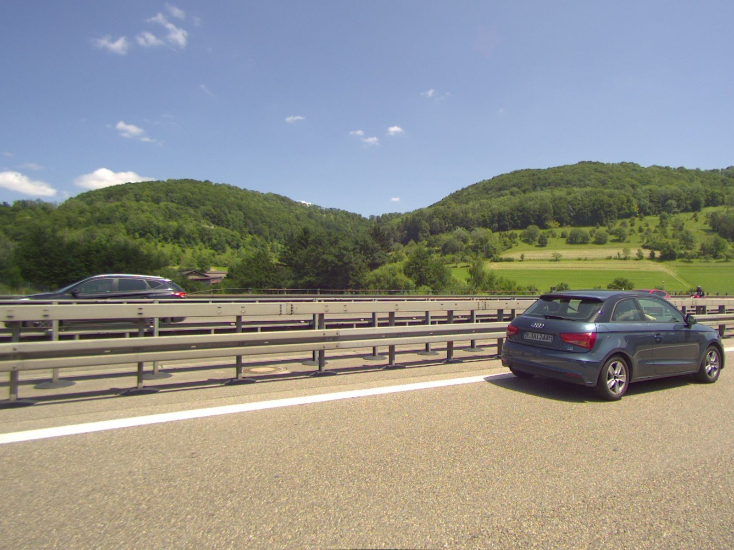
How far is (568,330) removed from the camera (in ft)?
18.2

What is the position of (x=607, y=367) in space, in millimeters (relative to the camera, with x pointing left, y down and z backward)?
(-3133, 1151, -5749)

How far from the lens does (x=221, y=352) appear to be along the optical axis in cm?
632

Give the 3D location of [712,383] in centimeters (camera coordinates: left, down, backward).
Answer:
(-517, 156, -655)

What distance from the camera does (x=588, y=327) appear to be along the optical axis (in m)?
5.75

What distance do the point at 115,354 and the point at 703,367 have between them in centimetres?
845

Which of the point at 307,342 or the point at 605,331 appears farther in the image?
the point at 307,342

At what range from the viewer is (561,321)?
5726 millimetres

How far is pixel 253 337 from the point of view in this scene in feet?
21.7

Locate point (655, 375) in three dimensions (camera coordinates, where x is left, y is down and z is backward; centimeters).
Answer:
(-460, 153, -701)

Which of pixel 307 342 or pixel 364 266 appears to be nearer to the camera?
pixel 307 342

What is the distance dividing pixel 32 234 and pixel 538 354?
1597cm

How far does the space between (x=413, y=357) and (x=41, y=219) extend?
43.8ft

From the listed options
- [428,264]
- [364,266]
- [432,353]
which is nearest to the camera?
[432,353]

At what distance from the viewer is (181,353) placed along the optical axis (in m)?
6.06

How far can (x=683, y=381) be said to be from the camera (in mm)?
6705

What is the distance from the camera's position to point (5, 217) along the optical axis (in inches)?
572

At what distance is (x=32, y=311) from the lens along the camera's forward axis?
552 centimetres

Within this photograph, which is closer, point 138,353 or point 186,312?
point 138,353

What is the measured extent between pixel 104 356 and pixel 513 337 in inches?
205

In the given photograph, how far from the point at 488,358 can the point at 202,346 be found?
393 cm

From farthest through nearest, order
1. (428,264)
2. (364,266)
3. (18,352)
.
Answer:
(364,266) → (428,264) → (18,352)

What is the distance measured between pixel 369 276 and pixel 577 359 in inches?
2637
